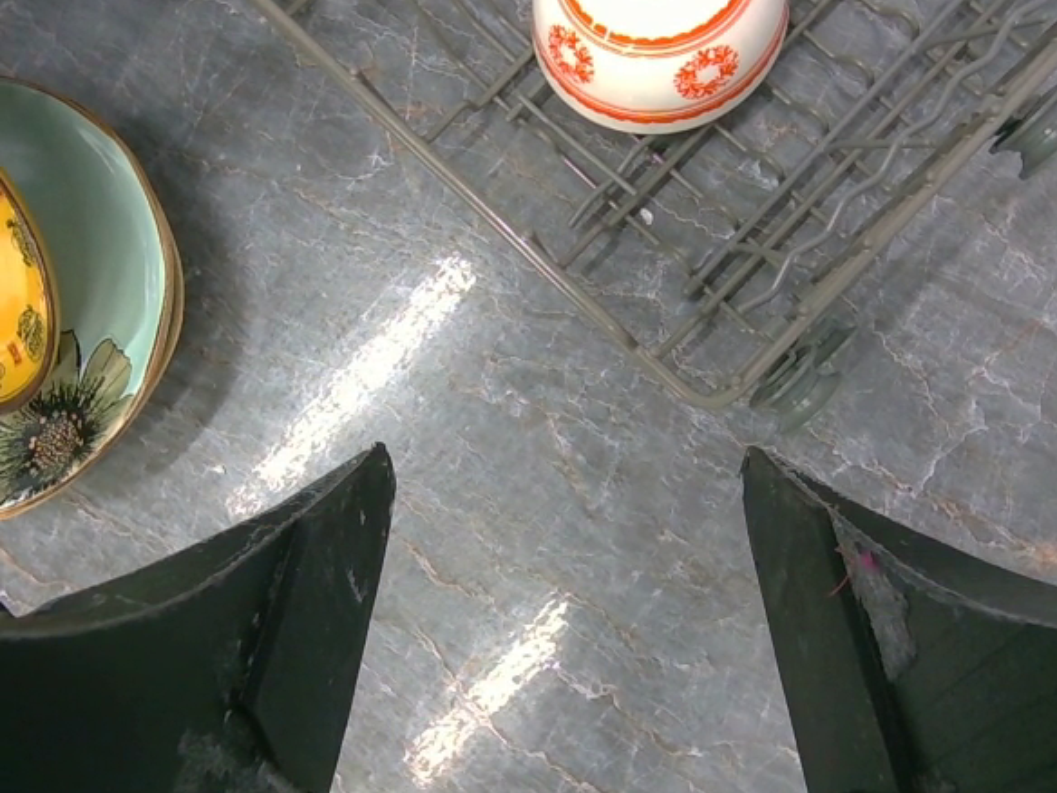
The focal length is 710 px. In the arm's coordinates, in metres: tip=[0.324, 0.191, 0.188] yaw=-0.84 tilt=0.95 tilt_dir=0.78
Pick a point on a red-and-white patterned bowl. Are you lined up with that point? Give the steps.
Red-and-white patterned bowl: pixel (657, 35)
Where the gripper would land if lowered straight down: (597, 449)
Offset right in the image ~ 0.028 m
Offset up in the image ~ 0.159 m
Image right, in the arm's axes = (cos(yaw), sin(yaw)) = (cos(-0.84), sin(-0.84)) = (0.667, -0.745)
Image up, in the arm's axes = (-sin(yaw), cos(yaw)) = (0.745, 0.667)
Move = offset right * image right + offset up * image up = 0.028 * (0.667, -0.745) + 0.159 * (0.745, 0.667) = (0.137, 0.085) m
New position = tip + move = (0.324, 0.191) + (0.137, 0.085) = (0.461, 0.276) m
Distance to move = sqrt(0.137**2 + 0.085**2) = 0.161 m
Lined up (within 0.02 m)? 0.161 >= 0.02, so no
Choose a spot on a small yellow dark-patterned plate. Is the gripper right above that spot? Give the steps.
Small yellow dark-patterned plate: pixel (29, 310)
Where the gripper would land if lowered straight down: (597, 449)
Offset right in the image ~ -0.230 m
Offset up in the image ~ 0.058 m
Image right, in the arm's axes = (cos(yaw), sin(yaw)) = (cos(-0.84), sin(-0.84)) = (0.667, -0.745)
Image up, in the arm's axes = (-sin(yaw), cos(yaw)) = (0.745, 0.667)
Move = offset right * image right + offset up * image up = -0.230 * (0.667, -0.745) + 0.058 * (0.745, 0.667) = (-0.110, 0.210) m
New position = tip + move = (0.324, 0.191) + (-0.110, 0.210) = (0.214, 0.401) m
Distance to move = sqrt((-0.110)**2 + 0.210**2) = 0.237 m
Lined up (within 0.02 m)? 0.237 >= 0.02, so no
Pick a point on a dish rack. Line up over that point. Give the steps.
Dish rack: pixel (710, 243)
Where the gripper would land if lowered straight down: (597, 449)
Offset right in the image ~ 0.053 m
Offset up in the image ~ 0.092 m
Image right, in the arm's axes = (cos(yaw), sin(yaw)) = (cos(-0.84), sin(-0.84)) = (0.667, -0.745)
Image up, in the arm's axes = (-sin(yaw), cos(yaw)) = (0.745, 0.667)
Move = offset right * image right + offset up * image up = 0.053 * (0.667, -0.745) + 0.092 * (0.745, 0.667) = (0.104, 0.022) m
New position = tip + move = (0.324, 0.191) + (0.104, 0.022) = (0.428, 0.213) m
Distance to move = sqrt(0.104**2 + 0.022**2) = 0.106 m
Lined up before the move (within 0.02 m)? 0.106 >= 0.02, so no
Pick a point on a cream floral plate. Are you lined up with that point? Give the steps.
Cream floral plate: pixel (91, 198)
Where the gripper would land if lowered straight down: (597, 449)
Offset right in the image ~ -0.227 m
Offset up in the image ~ 0.115 m
Image right, in the arm's axes = (cos(yaw), sin(yaw)) = (cos(-0.84), sin(-0.84)) = (0.667, -0.745)
Image up, in the arm's axes = (-sin(yaw), cos(yaw)) = (0.745, 0.667)
Move = offset right * image right + offset up * image up = -0.227 * (0.667, -0.745) + 0.115 * (0.745, 0.667) = (-0.066, 0.246) m
New position = tip + move = (0.324, 0.191) + (-0.066, 0.246) = (0.258, 0.437) m
Distance to move = sqrt((-0.066)**2 + 0.246**2) = 0.255 m
Lined up (within 0.02 m)? 0.255 >= 0.02, so no
